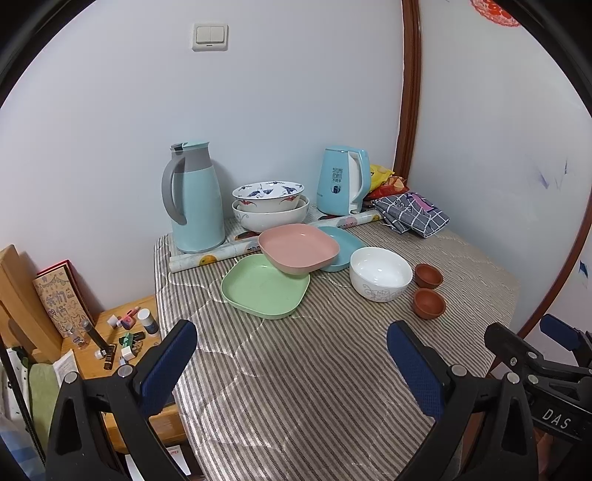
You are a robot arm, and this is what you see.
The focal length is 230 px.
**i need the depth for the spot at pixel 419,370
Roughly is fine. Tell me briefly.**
74 millimeters.

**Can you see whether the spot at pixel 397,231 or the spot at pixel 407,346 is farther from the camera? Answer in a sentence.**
The spot at pixel 397,231 is the farther one.

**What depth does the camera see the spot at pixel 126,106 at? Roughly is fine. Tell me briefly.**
Roughly 334 millimeters from the viewpoint.

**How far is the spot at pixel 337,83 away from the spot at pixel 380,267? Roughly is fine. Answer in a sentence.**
I get 602 millimeters.

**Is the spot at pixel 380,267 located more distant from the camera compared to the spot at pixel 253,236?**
No

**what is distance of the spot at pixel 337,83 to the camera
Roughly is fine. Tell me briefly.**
569 millimeters, roughly.

